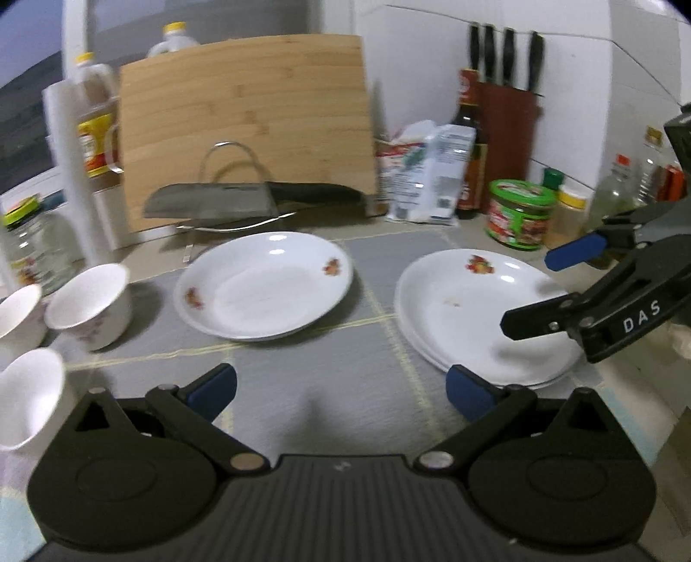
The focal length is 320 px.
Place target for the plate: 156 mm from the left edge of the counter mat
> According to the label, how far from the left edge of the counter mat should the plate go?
156 mm
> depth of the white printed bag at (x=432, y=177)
Approximately 43.8 centimeters
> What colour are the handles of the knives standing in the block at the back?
They are black.
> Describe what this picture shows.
A black gripper with blue pads faces a counter with white dishes and bowls, a large knife in front of a wooden board, and various bottles and jars, while another black robot arm reaches in from the right.
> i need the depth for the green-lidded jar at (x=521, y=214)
Approximately 38.5 centimeters
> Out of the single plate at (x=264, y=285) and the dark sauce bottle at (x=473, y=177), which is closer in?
The single plate
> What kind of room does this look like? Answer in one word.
Kitchen
